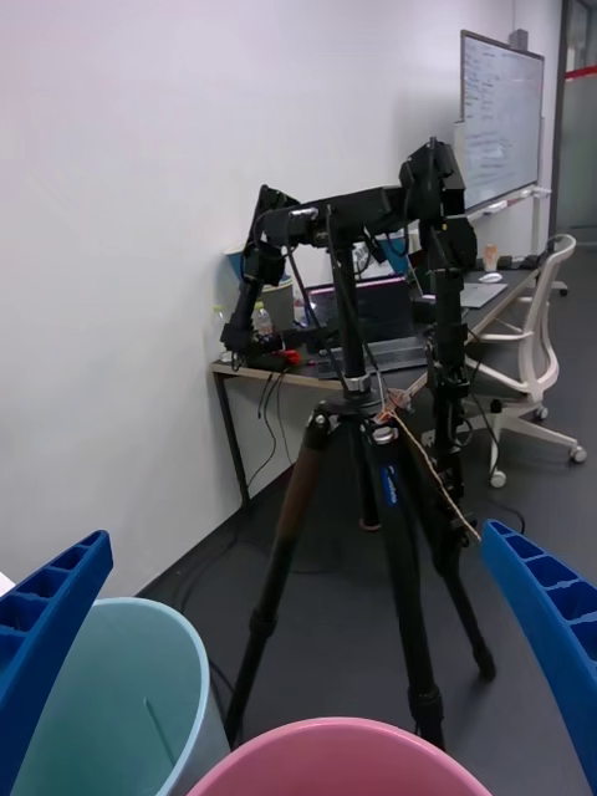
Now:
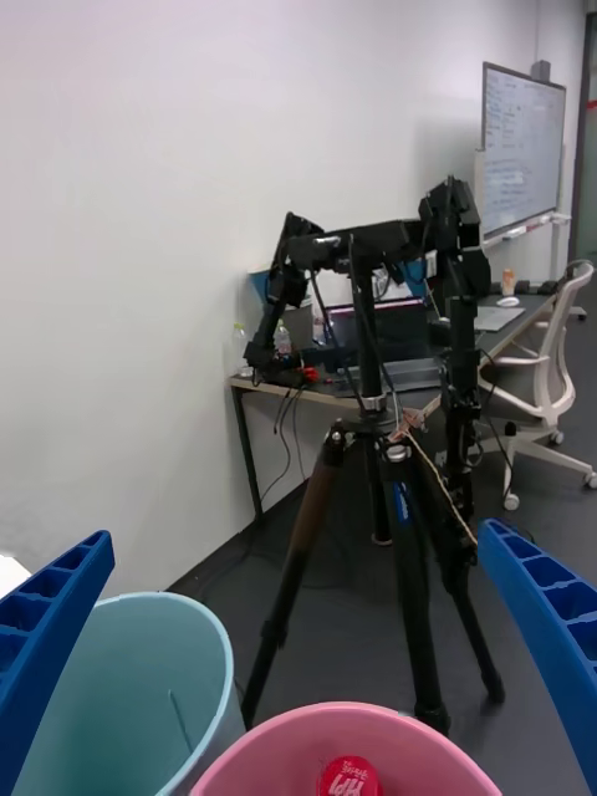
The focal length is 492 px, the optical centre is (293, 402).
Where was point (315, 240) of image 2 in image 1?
[291, 213]
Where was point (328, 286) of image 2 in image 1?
[308, 266]
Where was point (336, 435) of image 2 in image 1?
[320, 419]
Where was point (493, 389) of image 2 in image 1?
[478, 367]
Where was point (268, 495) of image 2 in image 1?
[254, 481]
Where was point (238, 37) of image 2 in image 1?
[205, 4]
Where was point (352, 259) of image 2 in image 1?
[331, 232]
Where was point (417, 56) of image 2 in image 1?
[393, 25]
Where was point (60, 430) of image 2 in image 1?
[35, 423]
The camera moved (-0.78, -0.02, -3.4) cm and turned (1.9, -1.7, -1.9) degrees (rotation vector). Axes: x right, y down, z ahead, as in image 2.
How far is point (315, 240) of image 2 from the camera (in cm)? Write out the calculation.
In image 1: (291, 213)
Lens distortion: small
With the camera's turn undone = (291, 213) rotated by (-1.9, 1.7, 1.9) degrees = (311, 232)
Parallax in y = 232 - 240 = -8 px, too small to triangulate
Depth ≈ 69.4 cm
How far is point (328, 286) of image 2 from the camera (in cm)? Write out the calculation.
In image 1: (308, 266)
Lens distortion: small
With the camera's turn undone = (308, 266) rotated by (-1.9, 1.7, 1.9) degrees = (327, 284)
Parallax in y = 284 - 286 = -2 px, too small to triangulate
Depth ≈ 221.6 cm
